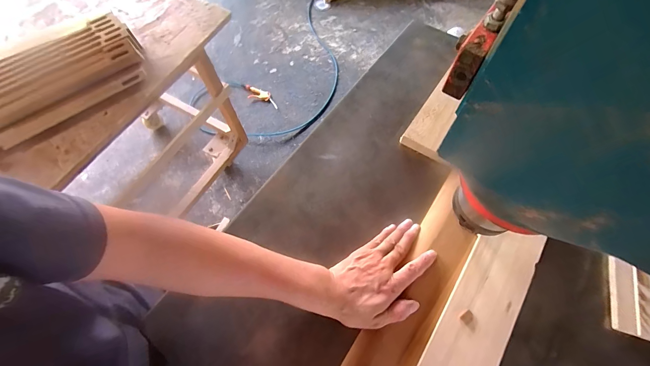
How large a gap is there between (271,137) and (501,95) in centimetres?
151.6

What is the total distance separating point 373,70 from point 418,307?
462 mm

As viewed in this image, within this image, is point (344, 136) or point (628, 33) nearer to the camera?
point (628, 33)

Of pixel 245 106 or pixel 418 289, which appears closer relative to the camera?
pixel 418 289

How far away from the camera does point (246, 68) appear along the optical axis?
1.961 metres

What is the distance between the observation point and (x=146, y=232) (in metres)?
0.315

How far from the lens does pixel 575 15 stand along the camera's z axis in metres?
0.118

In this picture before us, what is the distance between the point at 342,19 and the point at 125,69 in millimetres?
1618

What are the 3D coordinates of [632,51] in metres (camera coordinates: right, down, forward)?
(0.123, -0.052, 0.117)

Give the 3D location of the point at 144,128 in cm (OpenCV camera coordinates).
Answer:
(-105.8, -32.1, 172.7)

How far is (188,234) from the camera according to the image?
33.3cm

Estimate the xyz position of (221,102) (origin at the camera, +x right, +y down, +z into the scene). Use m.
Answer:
(-0.405, -0.317, 1.151)

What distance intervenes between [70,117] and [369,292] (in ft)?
2.864

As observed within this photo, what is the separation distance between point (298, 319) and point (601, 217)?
36.5 cm

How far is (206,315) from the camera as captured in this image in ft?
1.393

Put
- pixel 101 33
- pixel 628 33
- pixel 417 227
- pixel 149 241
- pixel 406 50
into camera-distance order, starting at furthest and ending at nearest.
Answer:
1. pixel 101 33
2. pixel 406 50
3. pixel 417 227
4. pixel 149 241
5. pixel 628 33

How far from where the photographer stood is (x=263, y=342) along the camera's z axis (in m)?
0.412

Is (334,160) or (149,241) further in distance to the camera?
(334,160)

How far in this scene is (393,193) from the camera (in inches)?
19.37

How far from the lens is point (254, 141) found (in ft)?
5.340

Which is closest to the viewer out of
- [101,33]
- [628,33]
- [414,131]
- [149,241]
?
[628,33]

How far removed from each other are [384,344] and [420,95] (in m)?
0.430

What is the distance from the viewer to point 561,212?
0.650 ft
